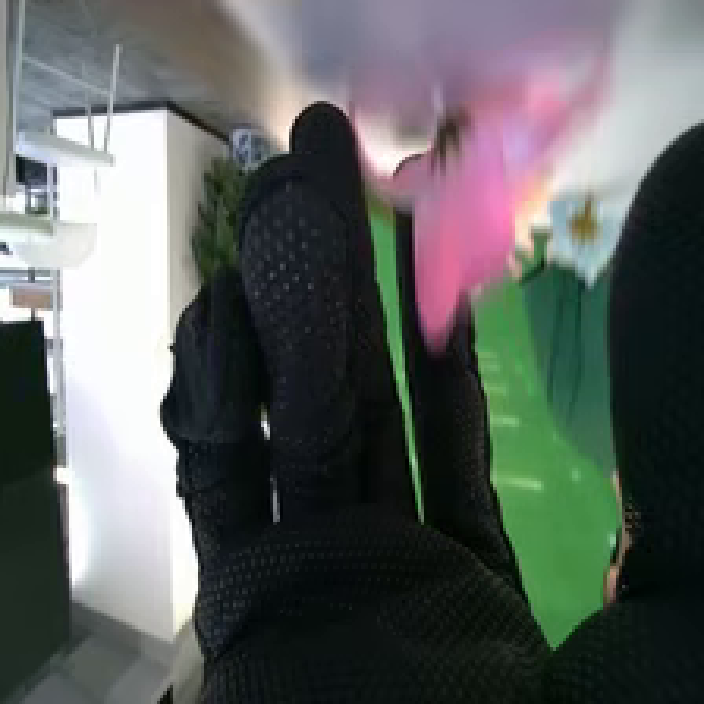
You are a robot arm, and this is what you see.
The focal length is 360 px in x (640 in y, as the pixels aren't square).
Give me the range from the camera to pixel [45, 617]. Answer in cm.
61.9 cm

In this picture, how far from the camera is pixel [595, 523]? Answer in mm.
930 mm

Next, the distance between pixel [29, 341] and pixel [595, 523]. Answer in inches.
49.3 in

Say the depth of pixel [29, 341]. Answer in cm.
58.1 cm

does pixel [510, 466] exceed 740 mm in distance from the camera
yes

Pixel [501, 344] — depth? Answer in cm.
96.5 cm

